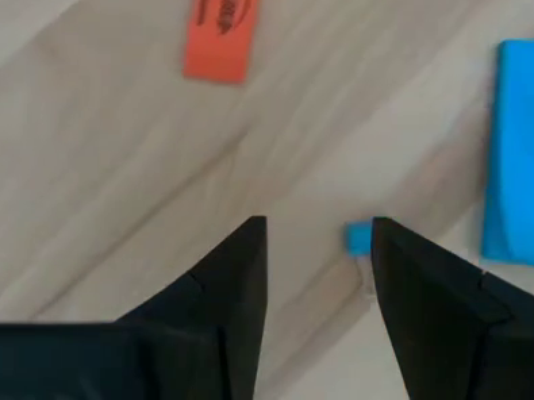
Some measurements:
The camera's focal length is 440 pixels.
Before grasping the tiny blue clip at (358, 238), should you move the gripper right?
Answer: Yes
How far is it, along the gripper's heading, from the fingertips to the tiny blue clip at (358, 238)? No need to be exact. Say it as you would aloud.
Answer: Three centimetres
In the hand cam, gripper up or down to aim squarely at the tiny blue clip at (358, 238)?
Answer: Down
